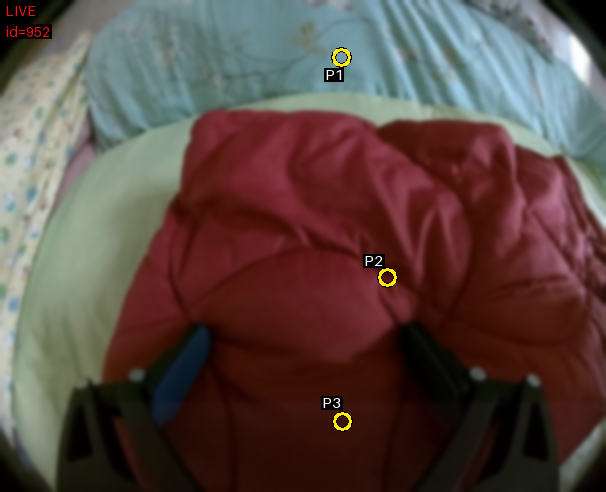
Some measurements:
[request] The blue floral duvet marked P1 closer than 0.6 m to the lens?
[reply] Yes
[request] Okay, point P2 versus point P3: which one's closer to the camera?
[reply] Point P3
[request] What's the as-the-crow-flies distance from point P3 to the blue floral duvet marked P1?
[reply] 0.417 m
